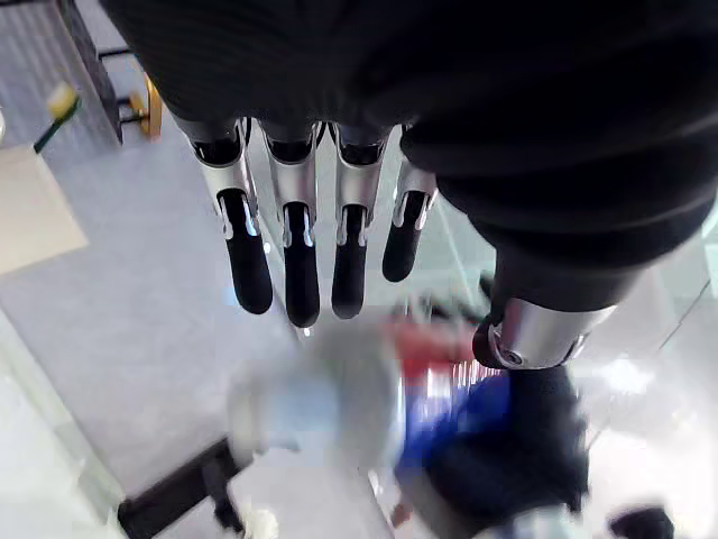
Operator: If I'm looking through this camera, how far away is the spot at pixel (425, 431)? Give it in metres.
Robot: roughly 0.171 metres
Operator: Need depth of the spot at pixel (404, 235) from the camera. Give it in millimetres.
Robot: roughly 141 millimetres
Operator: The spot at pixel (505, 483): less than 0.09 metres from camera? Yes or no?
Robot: no
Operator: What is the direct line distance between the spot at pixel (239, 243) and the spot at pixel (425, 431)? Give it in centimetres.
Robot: roughly 12.7 centimetres
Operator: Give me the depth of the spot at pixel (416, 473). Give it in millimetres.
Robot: roughly 169 millimetres
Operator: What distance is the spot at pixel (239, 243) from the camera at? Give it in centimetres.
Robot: roughly 12.5 centimetres
